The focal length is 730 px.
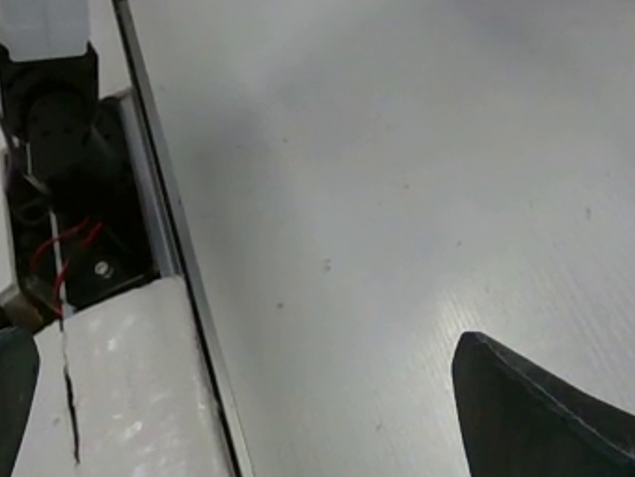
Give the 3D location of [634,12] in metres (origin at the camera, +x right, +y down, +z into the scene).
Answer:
(0.217, -0.156, 0.519)

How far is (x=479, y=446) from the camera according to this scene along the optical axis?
0.131 metres

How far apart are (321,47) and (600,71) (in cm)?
21.0

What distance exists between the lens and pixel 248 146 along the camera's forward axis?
1.809ft

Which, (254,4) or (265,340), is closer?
(265,340)

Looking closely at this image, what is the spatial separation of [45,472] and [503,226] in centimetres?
32.1

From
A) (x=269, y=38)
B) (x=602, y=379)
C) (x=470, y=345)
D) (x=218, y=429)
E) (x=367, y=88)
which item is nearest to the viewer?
(x=470, y=345)

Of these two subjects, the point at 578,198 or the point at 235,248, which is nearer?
the point at 578,198

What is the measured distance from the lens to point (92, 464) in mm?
434

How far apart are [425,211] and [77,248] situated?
0.825ft

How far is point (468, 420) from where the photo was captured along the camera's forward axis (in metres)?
0.138

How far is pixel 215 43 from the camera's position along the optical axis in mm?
629

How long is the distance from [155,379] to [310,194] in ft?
0.534

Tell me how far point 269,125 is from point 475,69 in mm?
155

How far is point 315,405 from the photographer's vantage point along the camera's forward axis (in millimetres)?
422

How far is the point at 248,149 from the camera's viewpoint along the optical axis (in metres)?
0.549

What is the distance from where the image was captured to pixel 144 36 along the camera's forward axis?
66.6cm

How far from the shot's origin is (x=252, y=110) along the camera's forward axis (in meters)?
0.571

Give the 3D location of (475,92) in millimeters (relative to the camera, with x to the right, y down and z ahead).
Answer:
(109, -102, 519)

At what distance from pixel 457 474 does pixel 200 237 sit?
0.789 ft

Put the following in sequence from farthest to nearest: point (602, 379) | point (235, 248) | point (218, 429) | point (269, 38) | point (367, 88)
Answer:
point (269, 38), point (367, 88), point (235, 248), point (218, 429), point (602, 379)

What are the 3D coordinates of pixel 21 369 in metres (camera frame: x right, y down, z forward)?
(-0.058, 0.026, 0.139)
